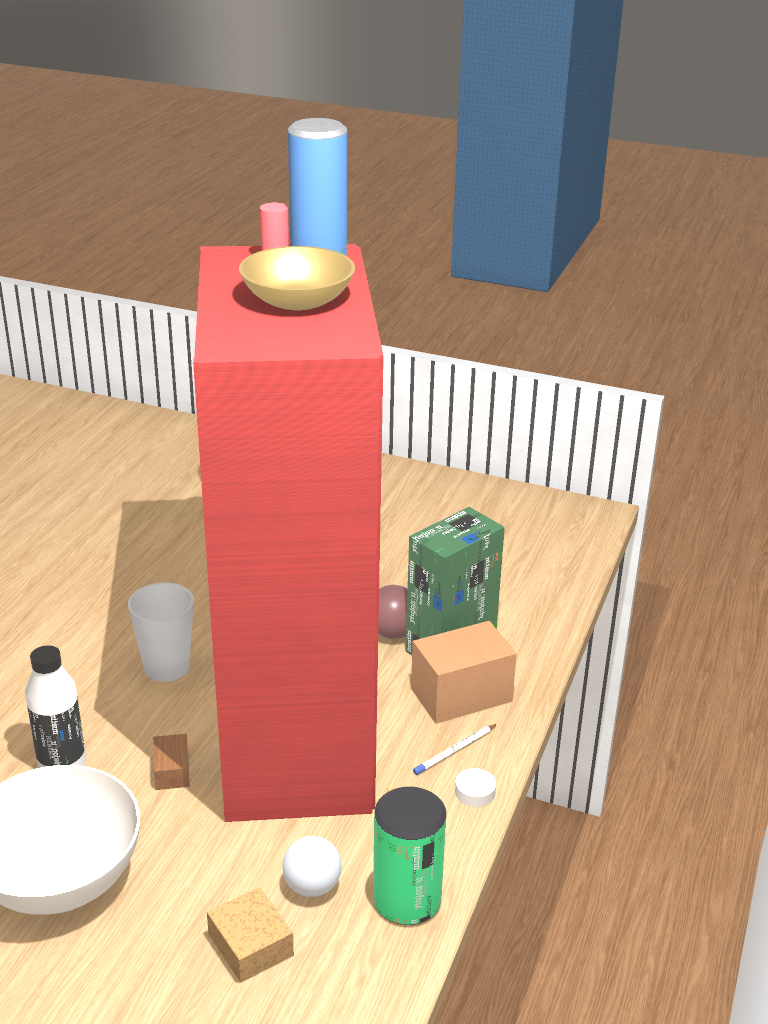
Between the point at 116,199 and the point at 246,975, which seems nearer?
the point at 246,975

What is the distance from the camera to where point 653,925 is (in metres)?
2.01

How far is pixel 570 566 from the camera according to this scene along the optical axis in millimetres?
1736

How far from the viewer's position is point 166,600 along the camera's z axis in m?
1.53

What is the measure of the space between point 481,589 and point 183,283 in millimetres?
2788

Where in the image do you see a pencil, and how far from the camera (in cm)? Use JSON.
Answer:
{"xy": [452, 749], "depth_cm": 142.5}

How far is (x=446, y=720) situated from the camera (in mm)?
1474

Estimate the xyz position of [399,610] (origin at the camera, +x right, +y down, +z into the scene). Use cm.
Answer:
(1.9, 11.8, 155.7)

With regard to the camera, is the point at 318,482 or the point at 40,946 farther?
the point at 40,946

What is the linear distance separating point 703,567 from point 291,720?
173.8 centimetres

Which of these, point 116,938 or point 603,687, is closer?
point 116,938

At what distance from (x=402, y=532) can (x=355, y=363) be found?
2.440ft

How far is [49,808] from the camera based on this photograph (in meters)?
1.31

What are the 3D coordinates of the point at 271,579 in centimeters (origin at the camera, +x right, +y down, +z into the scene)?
(-10.2, 6.1, 118.0)

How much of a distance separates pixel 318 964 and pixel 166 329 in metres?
1.11

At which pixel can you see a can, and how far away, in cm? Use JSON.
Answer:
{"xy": [408, 855], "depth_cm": 117.7}

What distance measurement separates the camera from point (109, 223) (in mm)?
4526

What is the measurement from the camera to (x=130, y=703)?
1490 mm

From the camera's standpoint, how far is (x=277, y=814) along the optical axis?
4.396 feet
